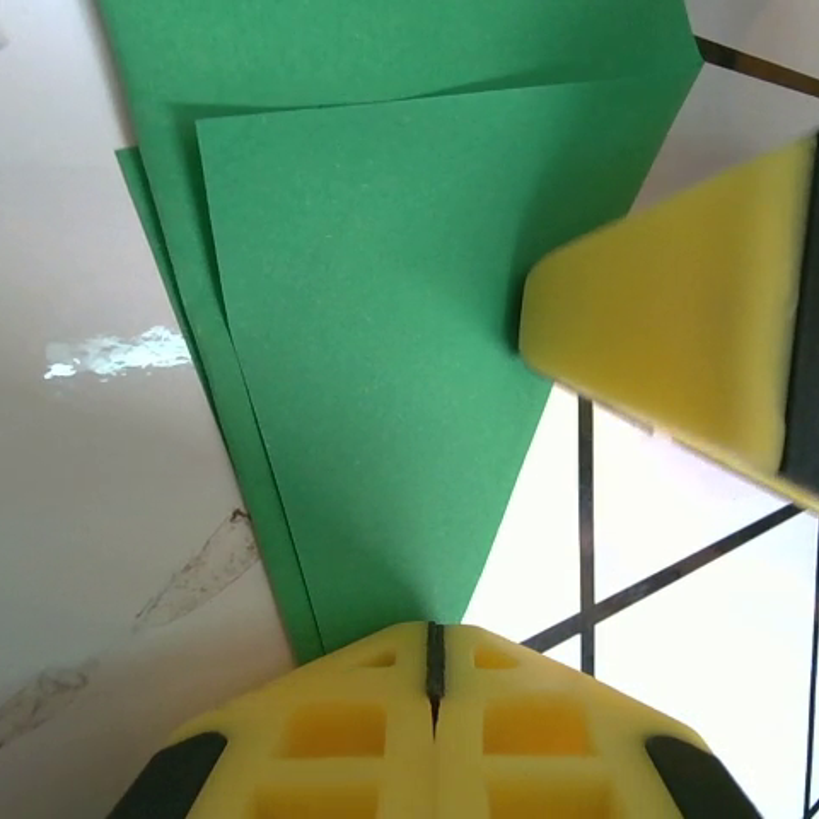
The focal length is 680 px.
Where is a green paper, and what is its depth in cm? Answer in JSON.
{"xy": [381, 231], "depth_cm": 8.4}
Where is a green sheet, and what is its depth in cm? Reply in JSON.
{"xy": [217, 58], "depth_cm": 6.9}
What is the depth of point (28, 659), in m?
0.064
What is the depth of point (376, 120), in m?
0.081
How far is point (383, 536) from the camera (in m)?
0.089
